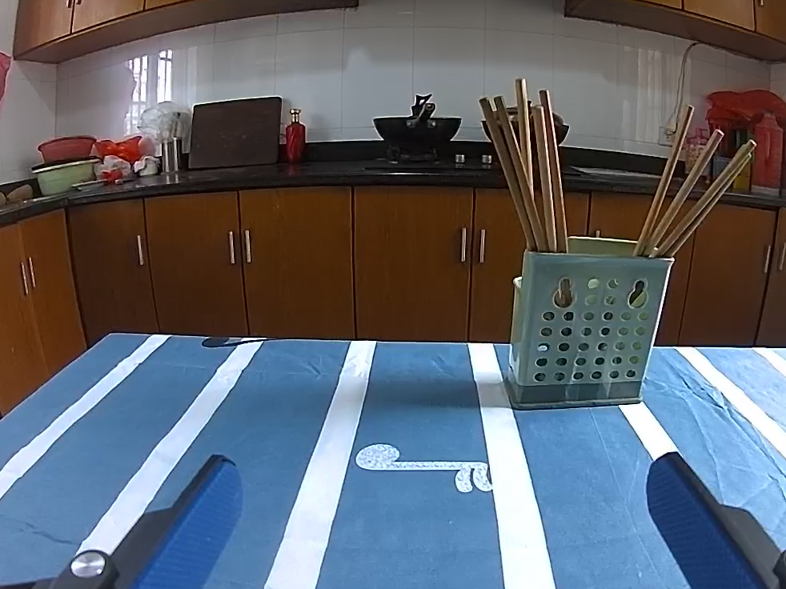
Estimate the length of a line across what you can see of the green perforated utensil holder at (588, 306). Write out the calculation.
Real size: about 15.3 cm
Opposite edges: (581, 405), (596, 238)
Size in pixels = sqrt((596 - 581)^2 + (405 - 238)^2) = 168 px
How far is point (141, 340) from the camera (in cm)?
52.2
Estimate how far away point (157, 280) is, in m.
1.51
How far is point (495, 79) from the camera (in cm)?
185.6
